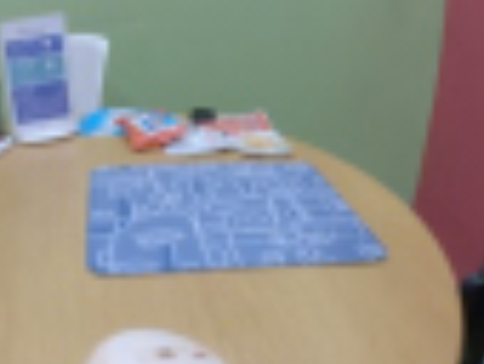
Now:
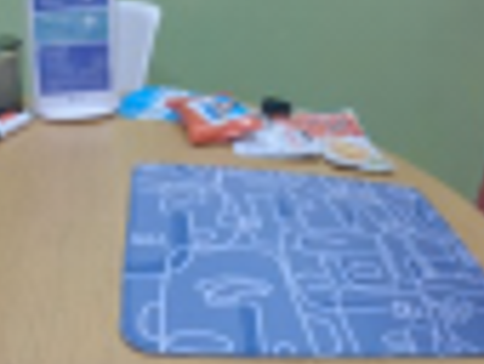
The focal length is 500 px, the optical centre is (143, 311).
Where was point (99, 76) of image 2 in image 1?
[61, 106]
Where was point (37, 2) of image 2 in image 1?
[8, 52]
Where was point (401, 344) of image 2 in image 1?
[274, 258]
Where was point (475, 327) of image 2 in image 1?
[336, 246]
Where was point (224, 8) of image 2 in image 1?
[166, 30]
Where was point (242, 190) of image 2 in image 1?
[168, 178]
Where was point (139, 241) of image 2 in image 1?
[96, 215]
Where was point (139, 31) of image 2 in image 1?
[91, 63]
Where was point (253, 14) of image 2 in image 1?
[192, 33]
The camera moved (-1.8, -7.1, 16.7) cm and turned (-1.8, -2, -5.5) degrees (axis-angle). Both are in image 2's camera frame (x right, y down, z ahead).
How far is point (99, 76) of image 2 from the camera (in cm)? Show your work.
In image 1: (61, 106)
Lens distortion: too large to triangulate
Depth ≈ 54.5 cm
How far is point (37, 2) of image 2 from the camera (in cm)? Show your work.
In image 1: (8, 52)
Lens distortion: too large to triangulate
Depth ≈ 47.9 cm
